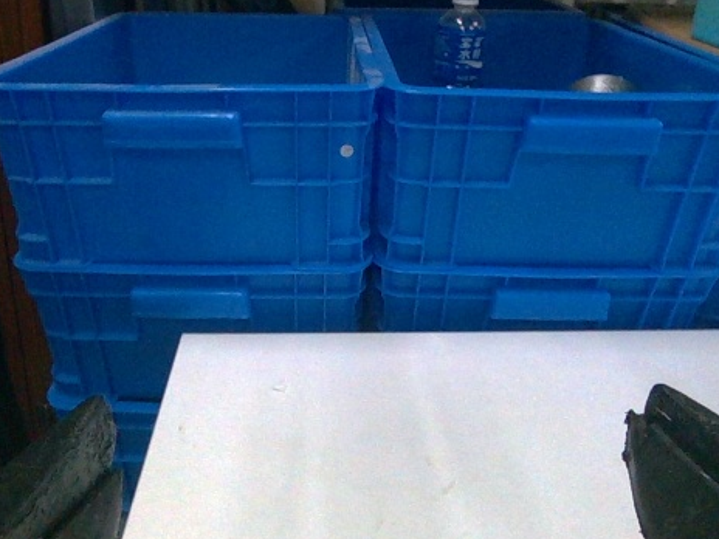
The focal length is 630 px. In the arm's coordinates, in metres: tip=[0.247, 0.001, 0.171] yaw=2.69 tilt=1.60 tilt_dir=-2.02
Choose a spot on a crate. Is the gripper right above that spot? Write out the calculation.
Crate: at (166, 138)
Going straight down, the gripper lands: below the picture
Offset right in the picture ≈ -0.123 m
Offset up in the picture ≈ 0.379 m
Picture right, in the arm's axes = (cos(yaw), sin(yaw)) = (cos(2.69), sin(2.69)) = (-0.900, 0.436)
Picture up, in the arm's axes = (-sin(yaw), cos(yaw)) = (-0.436, -0.900)
Move = offset right × picture right + offset up × picture up = -0.123 × (-0.900, 0.436) + 0.379 × (-0.436, -0.900) = (-0.055, -0.395) m
Target = tip + move = (0.247, 0.001) + (-0.055, -0.395) = (0.192, -0.394) m
Length of the move = √((-0.055)² + (-0.395)²) = 0.399 m
Lined up (within 0.02 m)? 0.399 ≥ 0.02, so no
